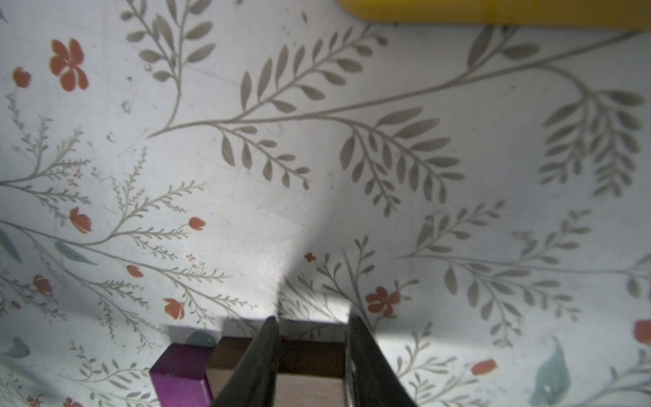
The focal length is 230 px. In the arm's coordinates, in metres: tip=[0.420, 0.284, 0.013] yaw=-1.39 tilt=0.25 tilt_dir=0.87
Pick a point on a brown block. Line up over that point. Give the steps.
Brown block: pixel (310, 355)
Where the gripper would land: (318, 324)
Error right in the image ≈ -0.003 m
Error up in the image ≈ -0.010 m
Image right, in the arm's axes = (cos(yaw), sin(yaw)) = (cos(-1.39), sin(-1.39)) = (0.180, -0.984)
Image up, in the arm's axes = (-sin(yaw), cos(yaw)) = (0.984, 0.180)
Move = error right * image right + error up * image up = -0.003 * (0.180, -0.984) + (-0.010) * (0.984, 0.180) = (-0.010, 0.001) m
Goal = tip + move = (0.420, 0.284) + (-0.010, 0.001) = (0.410, 0.285) m
Length of the move = sqrt((-0.010)^2 + 0.001^2) = 0.010 m
Already lined up (within 0.02 m)? 0.010 < 0.02, so yes
